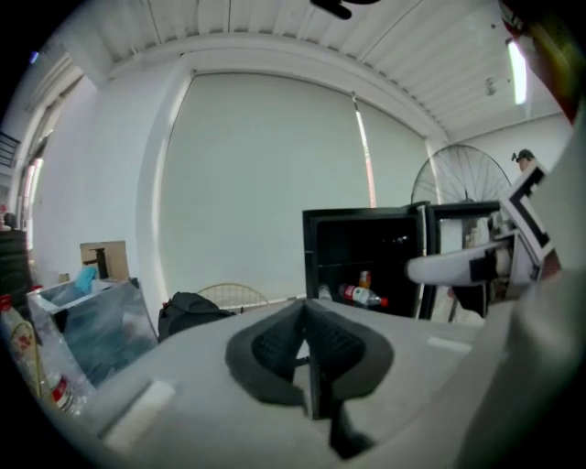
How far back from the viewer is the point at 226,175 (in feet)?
2.785

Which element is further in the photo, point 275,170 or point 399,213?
point 275,170

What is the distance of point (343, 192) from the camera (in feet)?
3.683

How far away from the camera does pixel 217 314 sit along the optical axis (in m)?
0.545

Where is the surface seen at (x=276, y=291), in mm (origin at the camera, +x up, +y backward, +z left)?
(-441, -962, 158)

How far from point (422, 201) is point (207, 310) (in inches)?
38.46

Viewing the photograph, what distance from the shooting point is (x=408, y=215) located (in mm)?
363

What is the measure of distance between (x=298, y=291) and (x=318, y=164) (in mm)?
1030

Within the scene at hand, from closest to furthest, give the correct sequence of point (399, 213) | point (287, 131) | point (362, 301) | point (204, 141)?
point (399, 213), point (362, 301), point (204, 141), point (287, 131)

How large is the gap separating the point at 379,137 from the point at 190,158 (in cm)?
188.3

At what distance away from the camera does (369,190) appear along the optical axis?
1214mm

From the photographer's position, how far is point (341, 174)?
3.658 feet

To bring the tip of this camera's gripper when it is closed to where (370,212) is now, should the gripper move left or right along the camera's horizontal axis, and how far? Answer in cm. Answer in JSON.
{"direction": "right", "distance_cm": 19.9}

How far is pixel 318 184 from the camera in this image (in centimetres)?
105.1

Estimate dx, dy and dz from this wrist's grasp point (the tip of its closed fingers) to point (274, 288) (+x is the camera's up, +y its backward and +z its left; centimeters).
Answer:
(-35.7, -84.6, 18.5)

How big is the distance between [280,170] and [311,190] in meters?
0.281

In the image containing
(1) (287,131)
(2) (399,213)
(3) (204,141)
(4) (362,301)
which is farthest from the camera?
(1) (287,131)

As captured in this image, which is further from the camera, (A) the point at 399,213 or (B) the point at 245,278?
(B) the point at 245,278

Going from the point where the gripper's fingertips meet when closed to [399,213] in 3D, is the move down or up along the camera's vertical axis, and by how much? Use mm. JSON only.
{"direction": "up", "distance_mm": 110}

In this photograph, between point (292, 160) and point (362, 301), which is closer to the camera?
point (362, 301)

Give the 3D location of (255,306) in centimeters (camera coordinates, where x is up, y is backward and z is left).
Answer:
(-54.1, -90.6, 30.9)

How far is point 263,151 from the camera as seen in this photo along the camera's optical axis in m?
0.919

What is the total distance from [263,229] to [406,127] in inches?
103.07

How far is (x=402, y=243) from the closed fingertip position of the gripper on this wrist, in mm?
465

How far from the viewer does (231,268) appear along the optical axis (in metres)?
0.868

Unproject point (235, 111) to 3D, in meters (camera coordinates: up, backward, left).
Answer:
(0.979, -0.838, 0.505)

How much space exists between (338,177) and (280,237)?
706 mm
